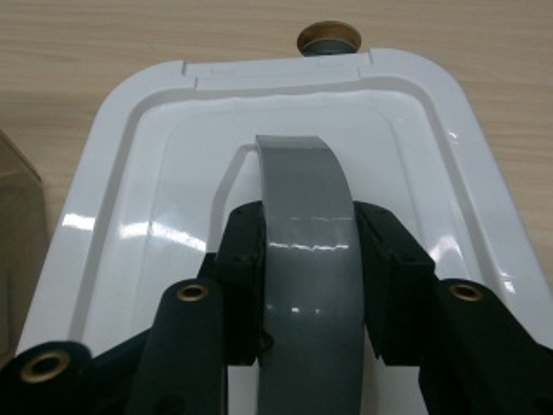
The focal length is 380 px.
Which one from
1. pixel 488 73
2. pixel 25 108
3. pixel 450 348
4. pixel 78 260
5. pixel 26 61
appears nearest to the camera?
pixel 450 348

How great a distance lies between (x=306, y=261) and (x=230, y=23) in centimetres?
28.6

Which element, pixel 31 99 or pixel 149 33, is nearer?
pixel 31 99

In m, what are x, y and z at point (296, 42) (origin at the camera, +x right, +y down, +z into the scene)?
(0.016, -0.130, 0.295)

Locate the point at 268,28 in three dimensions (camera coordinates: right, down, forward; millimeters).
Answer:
(-6, -146, 306)

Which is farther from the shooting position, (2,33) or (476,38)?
(2,33)

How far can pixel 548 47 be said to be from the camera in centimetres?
26.8

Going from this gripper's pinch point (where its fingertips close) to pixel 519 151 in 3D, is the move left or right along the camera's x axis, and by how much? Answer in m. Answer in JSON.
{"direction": "right", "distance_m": 0.140}

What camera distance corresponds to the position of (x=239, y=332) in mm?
76

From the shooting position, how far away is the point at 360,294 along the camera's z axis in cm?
8.5

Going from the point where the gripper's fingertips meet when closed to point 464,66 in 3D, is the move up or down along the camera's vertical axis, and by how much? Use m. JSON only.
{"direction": "up", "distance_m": 0.109}

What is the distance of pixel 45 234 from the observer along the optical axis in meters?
0.228

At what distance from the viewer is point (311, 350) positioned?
0.266 ft

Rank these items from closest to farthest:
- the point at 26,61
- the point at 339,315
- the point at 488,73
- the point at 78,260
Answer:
the point at 339,315, the point at 78,260, the point at 488,73, the point at 26,61

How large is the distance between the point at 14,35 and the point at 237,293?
383mm

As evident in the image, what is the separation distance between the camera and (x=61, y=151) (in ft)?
0.849

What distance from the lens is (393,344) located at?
0.254 feet

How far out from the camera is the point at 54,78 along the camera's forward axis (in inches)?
11.73

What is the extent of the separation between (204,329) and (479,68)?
0.282 m

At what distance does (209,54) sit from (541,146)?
241mm

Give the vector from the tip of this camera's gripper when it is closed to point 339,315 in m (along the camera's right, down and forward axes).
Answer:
(0.005, 0.015, -0.029)

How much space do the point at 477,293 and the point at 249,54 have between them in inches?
10.49

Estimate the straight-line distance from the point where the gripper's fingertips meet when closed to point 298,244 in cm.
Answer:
2.5

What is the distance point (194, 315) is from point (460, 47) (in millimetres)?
294

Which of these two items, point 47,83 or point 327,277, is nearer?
point 327,277

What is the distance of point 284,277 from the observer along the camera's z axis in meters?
0.085

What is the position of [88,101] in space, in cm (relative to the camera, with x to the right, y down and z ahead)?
(-14.2, -8.0, 28.2)
